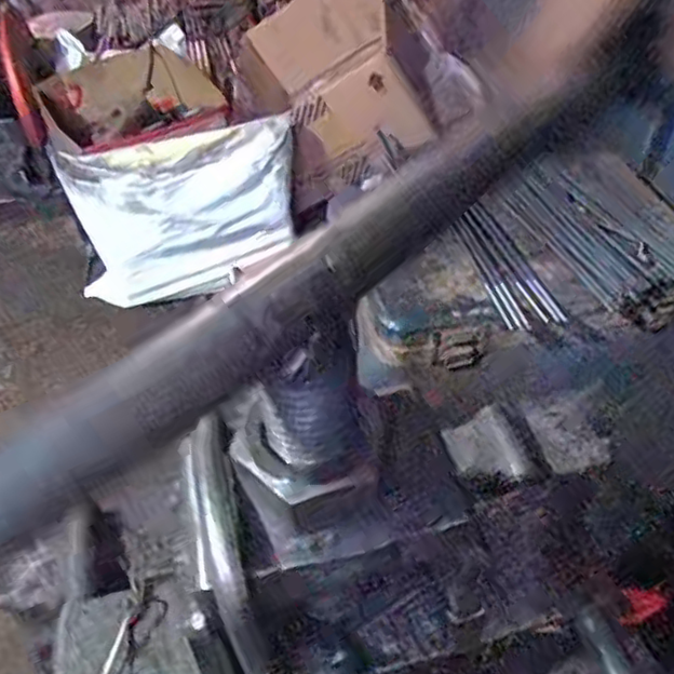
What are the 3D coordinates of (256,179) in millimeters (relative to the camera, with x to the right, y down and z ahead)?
(-145, -283, 1271)

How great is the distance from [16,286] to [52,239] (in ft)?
0.405

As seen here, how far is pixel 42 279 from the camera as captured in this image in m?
1.460

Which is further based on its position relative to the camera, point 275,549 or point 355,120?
point 355,120

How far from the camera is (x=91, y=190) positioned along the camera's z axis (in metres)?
1.216

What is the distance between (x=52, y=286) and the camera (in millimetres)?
1480

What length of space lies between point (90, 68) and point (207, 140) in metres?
0.527

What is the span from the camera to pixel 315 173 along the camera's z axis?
1412 millimetres

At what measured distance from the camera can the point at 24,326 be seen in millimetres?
1386

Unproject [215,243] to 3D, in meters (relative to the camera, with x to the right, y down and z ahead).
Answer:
(-0.230, -0.177, 1.337)

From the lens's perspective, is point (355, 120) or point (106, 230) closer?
point (106, 230)

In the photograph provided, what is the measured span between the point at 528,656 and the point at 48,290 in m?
1.354

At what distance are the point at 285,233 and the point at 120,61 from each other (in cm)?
60.6

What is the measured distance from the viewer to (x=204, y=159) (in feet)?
4.219

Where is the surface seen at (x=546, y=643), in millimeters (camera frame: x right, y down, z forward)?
(99, 145, 335)

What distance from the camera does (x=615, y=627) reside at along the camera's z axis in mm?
331

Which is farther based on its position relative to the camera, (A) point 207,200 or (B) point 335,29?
(B) point 335,29

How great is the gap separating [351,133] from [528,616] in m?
1.226

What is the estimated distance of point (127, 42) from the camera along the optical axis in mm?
2323

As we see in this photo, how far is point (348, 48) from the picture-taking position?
1.792 m

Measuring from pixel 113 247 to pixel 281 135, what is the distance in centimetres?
38.4

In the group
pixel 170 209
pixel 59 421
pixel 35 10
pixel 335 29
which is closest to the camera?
pixel 59 421

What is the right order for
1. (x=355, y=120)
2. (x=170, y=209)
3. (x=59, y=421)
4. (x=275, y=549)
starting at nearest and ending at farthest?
(x=59, y=421)
(x=275, y=549)
(x=170, y=209)
(x=355, y=120)
